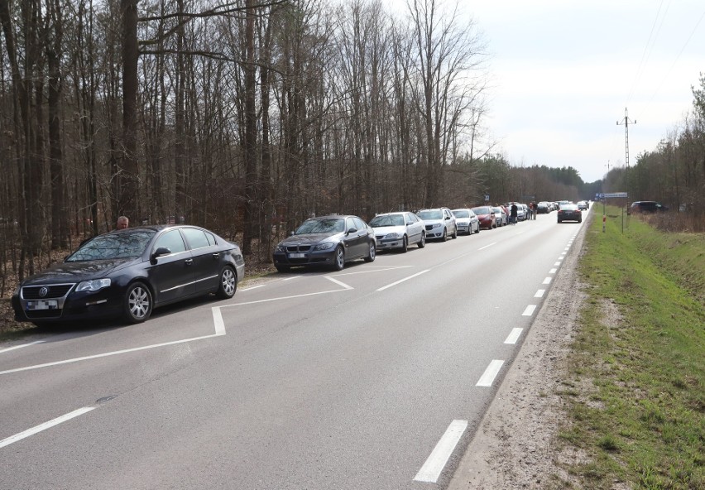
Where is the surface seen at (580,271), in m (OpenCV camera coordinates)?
(5.83, 0.69, 14.45)

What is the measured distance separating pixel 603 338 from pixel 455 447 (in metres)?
4.05

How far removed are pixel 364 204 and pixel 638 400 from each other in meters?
26.1

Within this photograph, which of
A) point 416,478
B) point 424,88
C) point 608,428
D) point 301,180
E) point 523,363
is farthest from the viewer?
point 424,88

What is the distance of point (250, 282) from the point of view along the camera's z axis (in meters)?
14.3

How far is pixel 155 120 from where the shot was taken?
65.3ft

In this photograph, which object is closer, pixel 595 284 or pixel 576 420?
pixel 576 420

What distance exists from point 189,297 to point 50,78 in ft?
25.2

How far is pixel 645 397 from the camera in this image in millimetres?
4961

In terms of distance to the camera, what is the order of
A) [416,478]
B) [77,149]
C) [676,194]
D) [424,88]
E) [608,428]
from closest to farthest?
[416,478]
[608,428]
[77,149]
[424,88]
[676,194]

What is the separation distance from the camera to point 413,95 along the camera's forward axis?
43.2 meters

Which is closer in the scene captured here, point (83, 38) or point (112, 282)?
point (112, 282)

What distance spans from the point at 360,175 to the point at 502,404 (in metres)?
25.4

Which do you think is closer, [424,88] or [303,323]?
[303,323]

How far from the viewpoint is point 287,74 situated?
16.3m

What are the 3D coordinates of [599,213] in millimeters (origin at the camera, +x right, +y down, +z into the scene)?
(34900, -4501, 79875)

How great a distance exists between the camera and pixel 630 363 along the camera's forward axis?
19.9 feet

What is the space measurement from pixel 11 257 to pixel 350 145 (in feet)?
63.5

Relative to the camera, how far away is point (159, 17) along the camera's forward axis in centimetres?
1366

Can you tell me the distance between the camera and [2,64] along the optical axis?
46.8 ft

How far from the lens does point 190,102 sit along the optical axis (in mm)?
20156

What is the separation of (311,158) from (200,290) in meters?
10.4

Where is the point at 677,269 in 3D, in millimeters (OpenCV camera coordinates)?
(11571, 870, 20141)
